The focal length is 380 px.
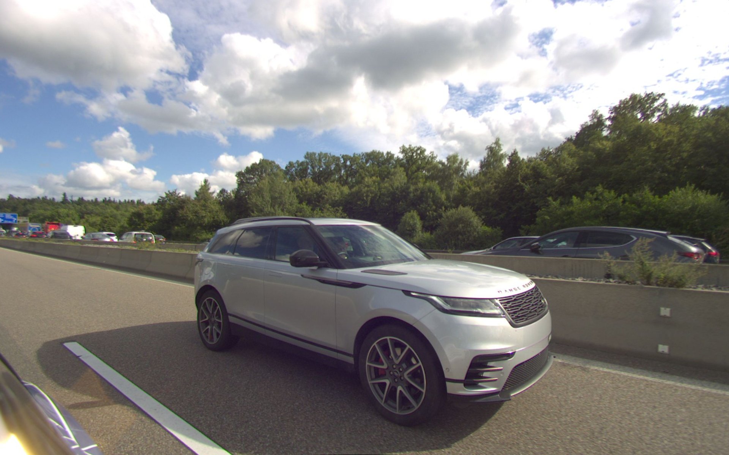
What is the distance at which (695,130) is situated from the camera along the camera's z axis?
110ft

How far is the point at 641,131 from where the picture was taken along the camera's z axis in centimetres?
3663

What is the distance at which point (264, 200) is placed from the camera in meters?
60.8

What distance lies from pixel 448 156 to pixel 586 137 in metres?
20.9

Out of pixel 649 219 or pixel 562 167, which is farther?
pixel 562 167

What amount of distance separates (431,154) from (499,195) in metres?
35.0

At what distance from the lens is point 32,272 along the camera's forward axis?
1562cm

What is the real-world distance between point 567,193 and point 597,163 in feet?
15.2

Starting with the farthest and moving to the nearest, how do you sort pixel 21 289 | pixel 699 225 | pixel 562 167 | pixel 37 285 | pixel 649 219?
pixel 562 167
pixel 649 219
pixel 699 225
pixel 37 285
pixel 21 289

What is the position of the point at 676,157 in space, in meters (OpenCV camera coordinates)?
(29.49, -6.17, 35.22)

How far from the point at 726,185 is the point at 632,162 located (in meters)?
6.86

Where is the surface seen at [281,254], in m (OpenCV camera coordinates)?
(-1.07, 0.38, 5.20)

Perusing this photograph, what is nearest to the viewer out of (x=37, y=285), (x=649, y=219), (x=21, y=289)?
(x=21, y=289)

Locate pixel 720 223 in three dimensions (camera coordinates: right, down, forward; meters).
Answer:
(24.54, -0.16, 25.72)

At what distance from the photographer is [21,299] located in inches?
344

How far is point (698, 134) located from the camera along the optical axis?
3251 centimetres

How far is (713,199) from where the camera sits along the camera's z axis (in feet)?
81.8

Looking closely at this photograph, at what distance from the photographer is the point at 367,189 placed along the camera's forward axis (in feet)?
208

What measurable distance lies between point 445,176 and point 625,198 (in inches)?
1131

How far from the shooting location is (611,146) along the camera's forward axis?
40.0 meters

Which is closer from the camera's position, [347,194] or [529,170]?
[529,170]

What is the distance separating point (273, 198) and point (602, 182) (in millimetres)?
46599

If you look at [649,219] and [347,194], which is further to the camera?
[347,194]
